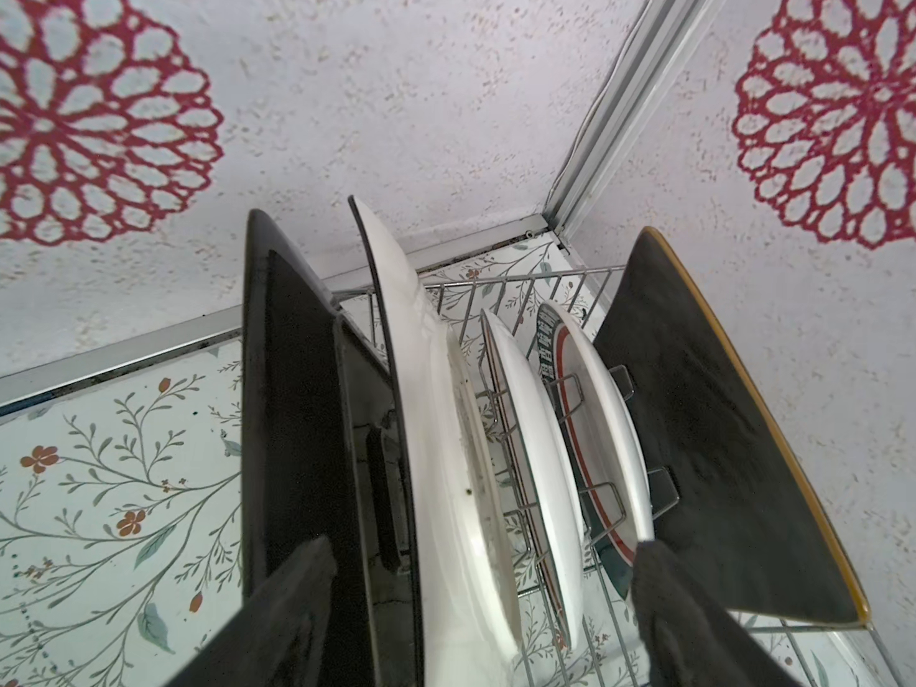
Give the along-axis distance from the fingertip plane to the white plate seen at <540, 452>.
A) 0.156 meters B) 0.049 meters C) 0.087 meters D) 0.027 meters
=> C
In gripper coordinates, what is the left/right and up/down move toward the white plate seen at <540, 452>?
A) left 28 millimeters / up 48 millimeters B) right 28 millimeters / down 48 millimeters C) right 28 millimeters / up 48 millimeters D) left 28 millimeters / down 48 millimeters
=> B
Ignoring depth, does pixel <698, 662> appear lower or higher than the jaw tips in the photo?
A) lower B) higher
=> A
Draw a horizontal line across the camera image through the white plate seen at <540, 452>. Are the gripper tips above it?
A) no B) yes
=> A
